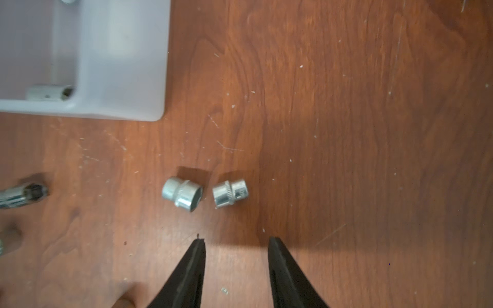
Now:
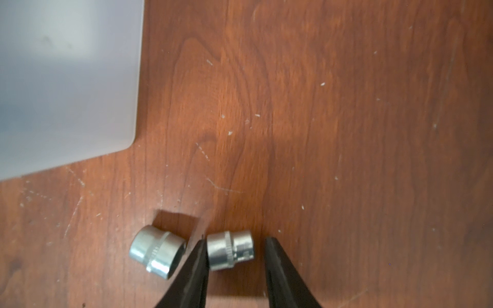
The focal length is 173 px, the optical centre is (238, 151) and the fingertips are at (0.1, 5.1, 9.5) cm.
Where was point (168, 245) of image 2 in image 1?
[189, 187]
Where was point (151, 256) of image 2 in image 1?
[177, 195]
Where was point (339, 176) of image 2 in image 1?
[317, 135]
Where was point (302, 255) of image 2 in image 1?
[292, 197]
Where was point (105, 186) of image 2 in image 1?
[141, 150]
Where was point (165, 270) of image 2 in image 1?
[188, 203]
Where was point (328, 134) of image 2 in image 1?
[307, 103]
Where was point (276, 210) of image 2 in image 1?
[270, 163]
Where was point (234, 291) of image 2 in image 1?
[240, 231]
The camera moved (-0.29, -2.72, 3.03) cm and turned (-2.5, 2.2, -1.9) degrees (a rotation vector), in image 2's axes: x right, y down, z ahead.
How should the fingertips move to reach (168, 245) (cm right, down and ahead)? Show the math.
Same point in image 1: (189, 187)
Lens distortion: small
Without the rotation = (189, 187) rotated by (2.5, -2.2, 1.9) degrees = (181, 178)
Disparity in y = 178 − 245 = -67 px
Pixels from centre = 178 − 151 = 27 px
Depth = (focal length × move down − pixels from centre × move ahead) ÷ disparity = (173 × (-2.72) − 27 × 3.03) ÷ (-67) = (-470.56 − 81.81) ÷ (-67) = -552.37 ÷ (-67) = 8.2 cm
Right of the camera ≈ -3.3 cm
Down from the camera ≈ 4.2 cm
Offset = (right, down, depth) − fingertips = (-3.3, 4.2, 8.2) − (0.1, 5.1, 9.5) = (-3.4, -0.9, -1.3) cm
Is that point where the fingertips would close? maybe
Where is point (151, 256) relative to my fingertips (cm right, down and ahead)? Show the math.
Same point in image 1: (177, 195)
Lens distortion: small
Without the rotation = (177, 195) rotated by (2.5, -2.2, 1.9) degrees = (169, 185)
Disparity in y = 185 − 256 = -71 px
Pixels from centre = 185 − 151 = 34 px
Depth = (focal length × move down − pixels from centre × move ahead) ÷ disparity = (173 × (-2.72) − 34 × 3.03) ÷ (-71) = (-470.56 − 103.02) ÷ (-71) = -573.58 ÷ (-71) = 8.1 cm
Right of the camera ≈ -4.1 cm
Down from the camera ≈ 4.6 cm
Offset = (right, down, depth) − fingertips = (-4.1, 4.6, 8.1) − (0.1, 5.1, 9.5) = (-4.2, -0.5, -1.4) cm
Is that point where the fingertips would close? maybe
